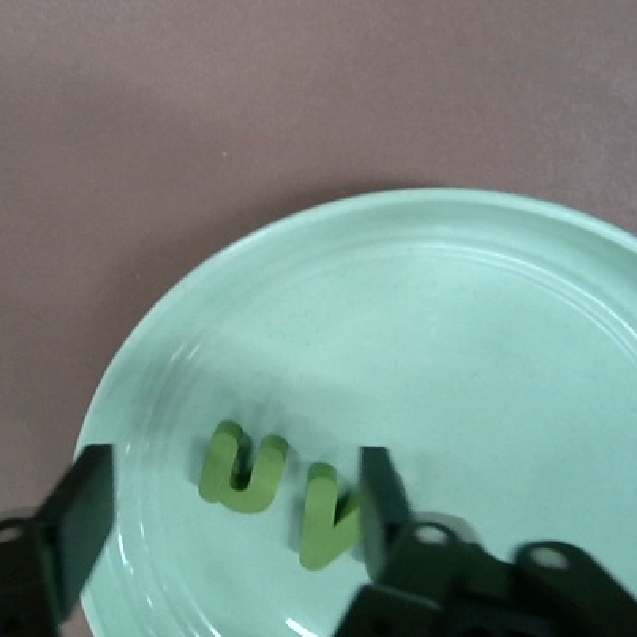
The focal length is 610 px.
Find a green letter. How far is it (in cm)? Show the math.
Position in the image: (248, 493)
Endpoints: (205, 458), (280, 480)
Apparent span = √((280 − 205)² + (480 − 458)²) = 78 px
Physical span ≈ 2.3 cm
Distance from the camera = focal length × physical span ÷ apparent span = 610 × 2.3 ÷ 78 = 18.0 cm
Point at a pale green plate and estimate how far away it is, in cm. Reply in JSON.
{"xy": [558, 388], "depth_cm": 17.5}
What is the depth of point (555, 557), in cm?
10.4
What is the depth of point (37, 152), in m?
0.182
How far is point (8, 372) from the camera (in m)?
0.196
